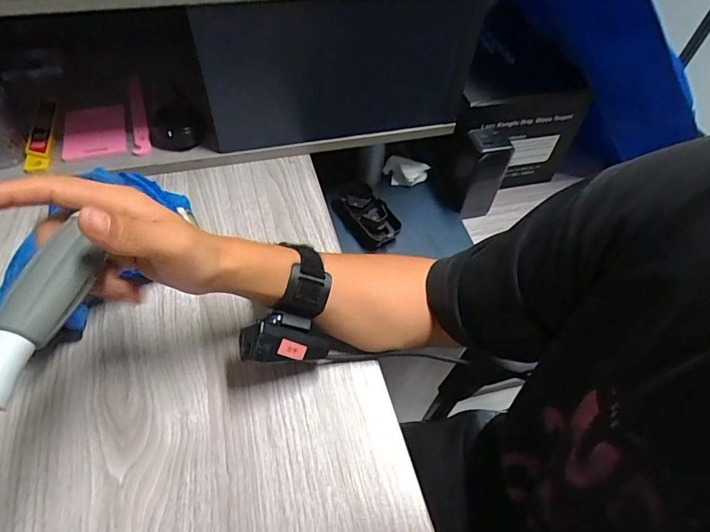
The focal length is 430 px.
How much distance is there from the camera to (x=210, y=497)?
0.32 meters

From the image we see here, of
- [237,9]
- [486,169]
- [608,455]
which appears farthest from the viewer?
[486,169]

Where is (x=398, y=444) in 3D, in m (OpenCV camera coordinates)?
(0.035, 0.146, 0.353)

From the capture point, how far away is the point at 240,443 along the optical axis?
1.135 feet

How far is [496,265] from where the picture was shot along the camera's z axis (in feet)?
1.14

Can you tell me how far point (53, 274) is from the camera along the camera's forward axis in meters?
0.23

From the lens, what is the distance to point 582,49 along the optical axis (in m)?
0.55

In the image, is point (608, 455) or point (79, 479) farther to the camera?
point (79, 479)

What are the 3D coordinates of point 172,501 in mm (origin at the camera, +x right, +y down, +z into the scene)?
(-134, 173, 319)

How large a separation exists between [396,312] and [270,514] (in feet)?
0.59

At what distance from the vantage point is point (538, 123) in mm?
604

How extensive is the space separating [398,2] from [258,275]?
0.32 meters

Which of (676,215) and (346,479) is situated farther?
(346,479)

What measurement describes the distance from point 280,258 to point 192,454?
16.8cm

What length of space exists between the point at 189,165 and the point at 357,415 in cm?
35.2

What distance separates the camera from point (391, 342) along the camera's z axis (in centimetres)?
37.8

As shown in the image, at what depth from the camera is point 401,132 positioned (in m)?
0.57

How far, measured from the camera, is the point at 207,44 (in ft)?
1.43

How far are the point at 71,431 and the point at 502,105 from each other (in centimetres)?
58.4

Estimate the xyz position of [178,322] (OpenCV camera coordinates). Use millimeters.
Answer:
(-164, 52, 403)

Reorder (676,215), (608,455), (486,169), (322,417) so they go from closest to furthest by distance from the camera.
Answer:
(676,215) < (608,455) < (322,417) < (486,169)

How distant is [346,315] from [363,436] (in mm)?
100

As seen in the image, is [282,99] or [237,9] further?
[282,99]
